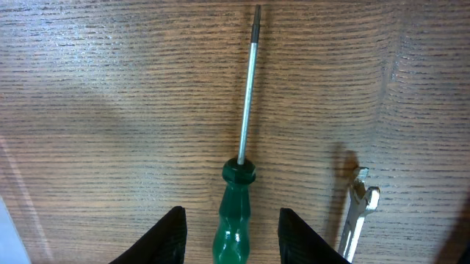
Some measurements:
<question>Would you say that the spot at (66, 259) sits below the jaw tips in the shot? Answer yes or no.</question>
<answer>Yes</answer>
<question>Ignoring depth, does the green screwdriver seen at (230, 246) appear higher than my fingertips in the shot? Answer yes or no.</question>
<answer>No</answer>
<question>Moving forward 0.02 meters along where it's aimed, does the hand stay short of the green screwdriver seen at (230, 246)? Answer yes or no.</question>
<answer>No</answer>
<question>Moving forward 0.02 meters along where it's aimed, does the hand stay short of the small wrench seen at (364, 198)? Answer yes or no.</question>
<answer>No</answer>
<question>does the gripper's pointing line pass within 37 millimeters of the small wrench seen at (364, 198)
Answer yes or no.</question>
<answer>No</answer>
